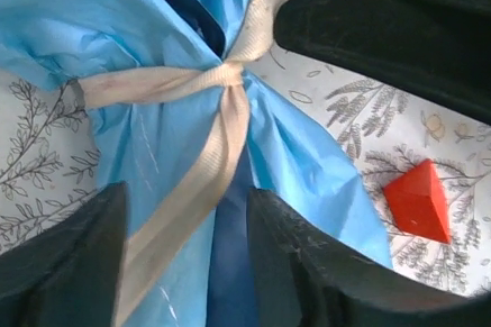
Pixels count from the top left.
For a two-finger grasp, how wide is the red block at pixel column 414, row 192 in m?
0.027m.
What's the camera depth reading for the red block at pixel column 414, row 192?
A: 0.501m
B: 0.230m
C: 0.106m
B
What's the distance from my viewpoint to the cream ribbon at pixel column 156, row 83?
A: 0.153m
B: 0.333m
A
